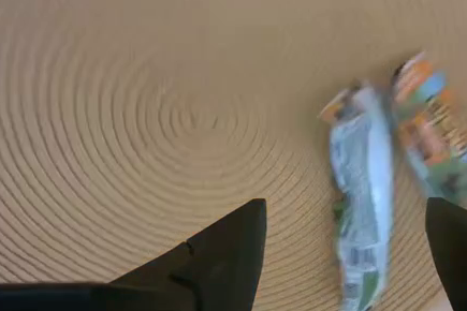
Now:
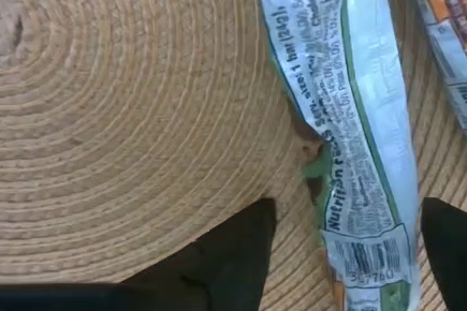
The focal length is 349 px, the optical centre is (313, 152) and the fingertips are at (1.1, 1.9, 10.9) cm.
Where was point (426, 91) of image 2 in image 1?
[404, 179]
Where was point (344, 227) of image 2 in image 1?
[349, 238]
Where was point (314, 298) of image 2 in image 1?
[324, 276]
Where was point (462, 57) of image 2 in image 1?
[422, 165]
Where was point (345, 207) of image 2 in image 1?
[351, 228]
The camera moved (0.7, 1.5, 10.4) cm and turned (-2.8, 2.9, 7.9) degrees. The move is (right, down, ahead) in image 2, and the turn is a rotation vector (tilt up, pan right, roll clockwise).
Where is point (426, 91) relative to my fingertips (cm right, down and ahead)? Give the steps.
Match in image 1: (404, 179)
Lens distortion: small
Without the rotation = (404, 179) rotated by (2.8, -2.9, -7.9) degrees = (387, 150)
Shift in y = 150 - 91 = 59 px
Pixels from centre = 150 - 152 = -2 px
Depth = (focal length * move down - pixels from centre * move ahead) / shift = (349 * 1.5 - (-2) * 10.4) / 59 = (523.5 - (-20.8)) / 59 = 544.3 / 59 = 9.2 cm
Right of the camera = (x - centre x) * depth / focal length = (426 - 313) * 9.2 / 349 = 3.0 cm
Down from the camera = (y - centre y) * depth / focal length = (91 - 152) * 9.2 / 349 = -1.6 cm
Offset = (right, down, depth) - fingertips = (3.0, -1.6, 9.2) - (1.1, 1.9, 10.9) = (1.9, -3.5, -1.7) cm
Between the fingers? no
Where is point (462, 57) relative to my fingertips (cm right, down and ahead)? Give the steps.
Match in image 1: (422, 165)
Lens distortion: small
Without the rotation = (422, 165) rotated by (2.8, -2.9, -7.9) degrees = (403, 134)
Shift in y = 134 - 57 = 77 px
Pixels from centre = 134 - 152 = -18 px
Depth = (focal length * move down - pixels from centre * move ahead) / shift = (349 * 1.5 - (-18) * 10.4) / 77 = (523.5 - (-187.2)) / 77 = 710.7 / 77 = 9.2 cm
Right of the camera = (x - centre x) * depth / focal length = (462 - 313) * 9.2 / 349 = 3.9 cm
Down from the camera = (y - centre y) * depth / focal length = (57 - 152) * 9.2 / 349 = -2.5 cm
Offset = (right, down, depth) - fingertips = (3.9, -2.5, 9.2) - (1.1, 1.9, 10.9) = (2.8, -4.4, -1.7) cm
Between the fingers? no
